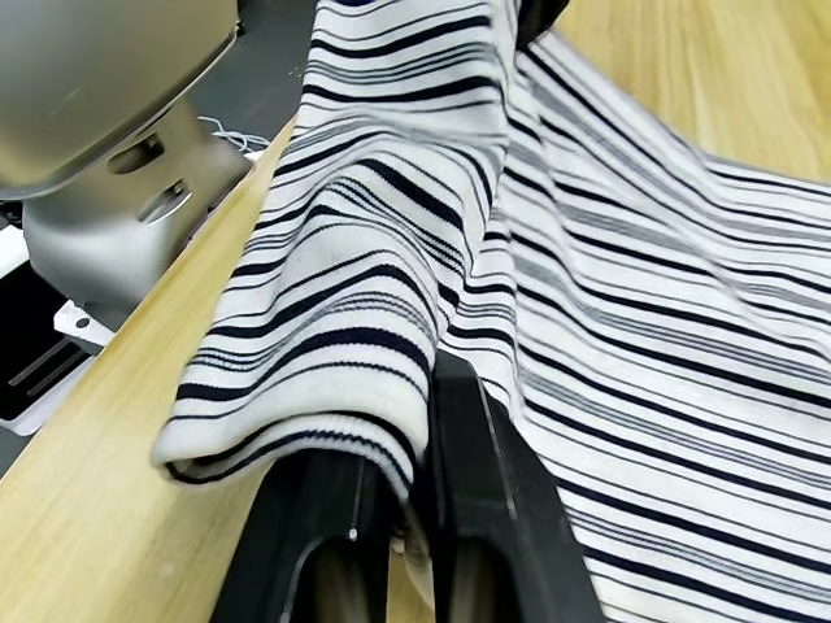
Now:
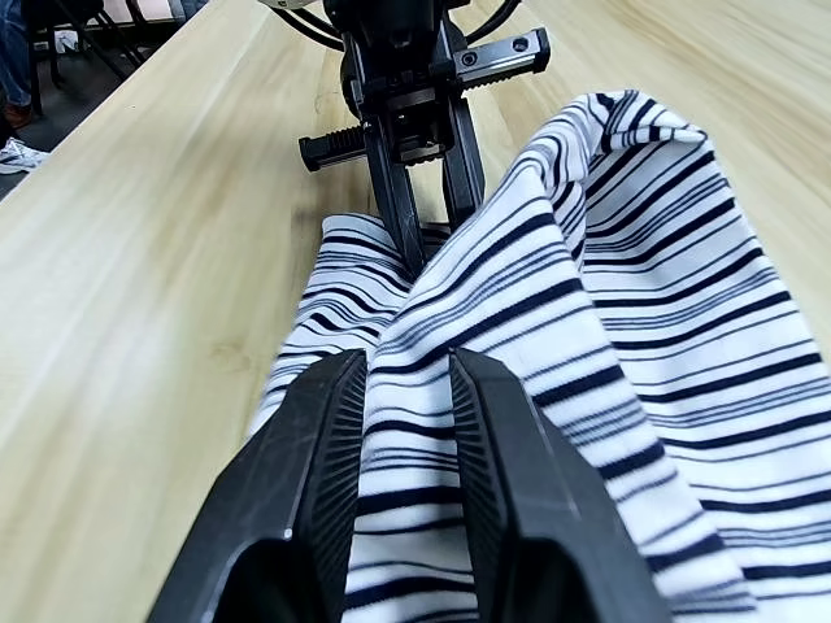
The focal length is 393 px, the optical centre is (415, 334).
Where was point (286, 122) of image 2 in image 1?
[582, 46]
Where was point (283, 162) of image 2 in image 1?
hidden
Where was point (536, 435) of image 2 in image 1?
on the gripper
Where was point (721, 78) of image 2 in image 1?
out of view
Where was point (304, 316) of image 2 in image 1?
moved
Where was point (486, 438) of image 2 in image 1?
on the gripper
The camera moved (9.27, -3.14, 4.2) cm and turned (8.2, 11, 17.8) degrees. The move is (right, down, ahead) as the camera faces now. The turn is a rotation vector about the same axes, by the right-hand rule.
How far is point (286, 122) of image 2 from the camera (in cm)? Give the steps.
Match in image 1: (582, 46)
Lens distortion: small
Corrected for the turn = (582, 46) rotated by (-8.2, -11, -17.8) degrees = (415, 112)
Shift in x = 415 - 286 = 129 px
Pixels from centre = 415 - 415 = 0 px
Depth = (focal length * move right - pixels from centre * move ahead) / shift = (393 * 9.27 - 0 * 4.2) / 129 = (3643.11 - 0) / 129 = 3643.11 / 129 = 28.2 cm
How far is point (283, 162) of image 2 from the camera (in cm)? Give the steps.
Match in image 1: hidden, so can't triangulate
Estimated depth ≈ 24.8 cm
